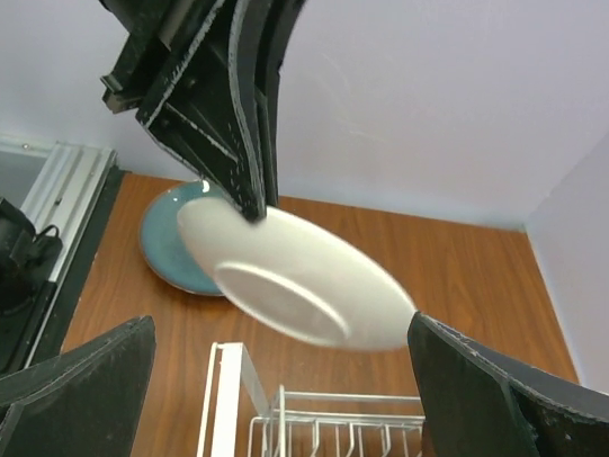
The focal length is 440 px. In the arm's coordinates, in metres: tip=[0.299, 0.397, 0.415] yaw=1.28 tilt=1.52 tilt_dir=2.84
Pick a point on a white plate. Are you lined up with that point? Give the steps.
White plate: pixel (289, 272)
Going straight down, the gripper lands at: (236, 451)
Error right in the picture ~ 0.019 m
Error up in the picture ~ 0.084 m
Picture right, in the arm's axes = (cos(yaw), sin(yaw)) = (cos(1.28), sin(1.28)) = (0.287, 0.958)
Picture up, in the arm's axes = (-sin(yaw), cos(yaw)) = (-0.958, 0.287)
Move = error right * picture right + error up * picture up = 0.019 * (0.287, 0.958) + 0.084 * (-0.958, 0.287) = (-0.075, 0.042) m
Target = tip + move = (0.299, 0.397) + (-0.075, 0.042) = (0.224, 0.439) m
Distance to move = sqrt((-0.075)**2 + 0.042**2) = 0.086 m
Lined up (within 0.02 m)? 0.086 >= 0.02, so no
